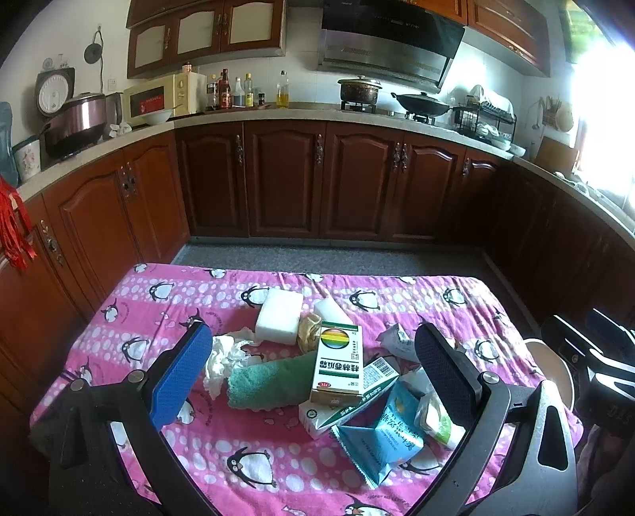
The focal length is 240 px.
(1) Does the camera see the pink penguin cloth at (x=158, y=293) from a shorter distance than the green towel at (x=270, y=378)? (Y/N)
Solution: N.
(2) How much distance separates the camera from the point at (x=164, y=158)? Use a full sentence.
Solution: The point at (x=164, y=158) appears at a camera distance of 97.8 centimeters.
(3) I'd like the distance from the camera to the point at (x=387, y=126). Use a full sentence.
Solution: The point at (x=387, y=126) has a depth from the camera of 104.9 centimeters.
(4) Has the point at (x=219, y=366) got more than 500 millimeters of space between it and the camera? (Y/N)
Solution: N.
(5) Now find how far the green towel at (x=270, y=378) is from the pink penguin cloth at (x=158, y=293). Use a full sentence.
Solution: The segment joining the pink penguin cloth at (x=158, y=293) and the green towel at (x=270, y=378) has a length of 29.3 centimeters.
